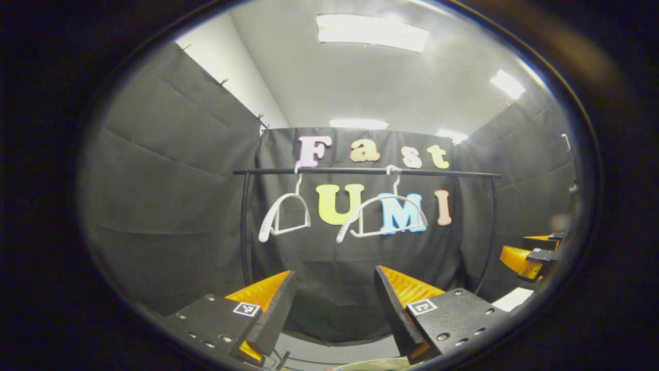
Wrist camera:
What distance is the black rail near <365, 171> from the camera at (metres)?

Around 0.44 m

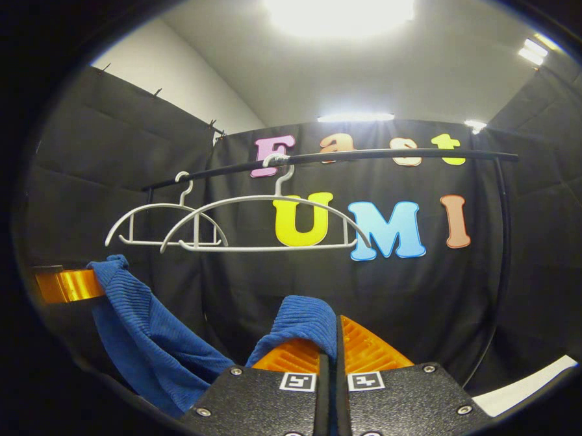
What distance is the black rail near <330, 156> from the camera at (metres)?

Around 0.35 m

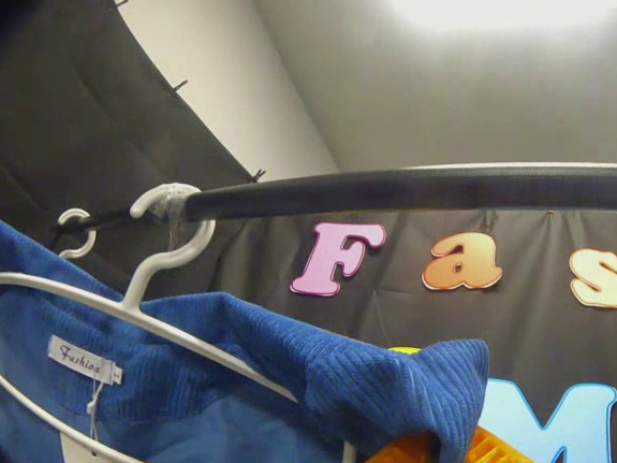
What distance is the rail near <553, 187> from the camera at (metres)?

Around 0.09 m

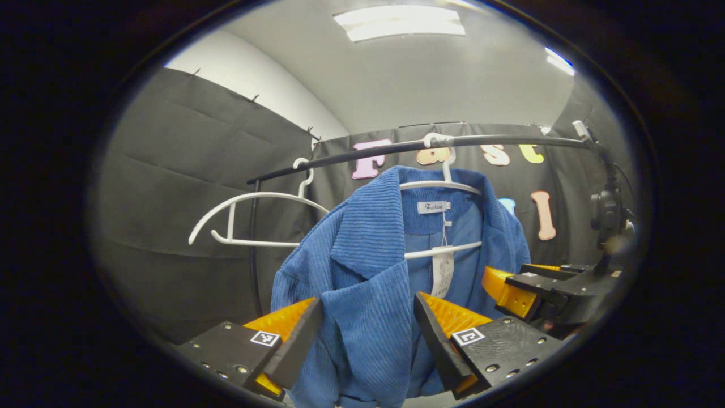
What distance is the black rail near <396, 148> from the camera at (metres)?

Around 0.28 m

